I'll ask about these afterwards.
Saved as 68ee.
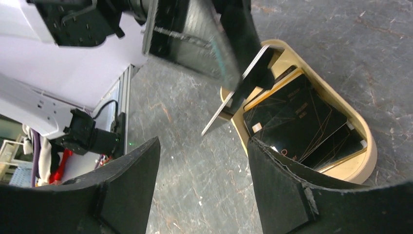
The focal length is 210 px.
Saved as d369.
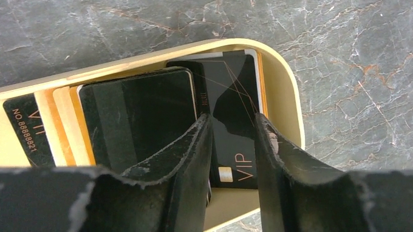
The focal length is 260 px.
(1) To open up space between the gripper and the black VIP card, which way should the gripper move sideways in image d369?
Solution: Right.
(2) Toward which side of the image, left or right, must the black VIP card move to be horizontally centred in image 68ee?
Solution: Left.
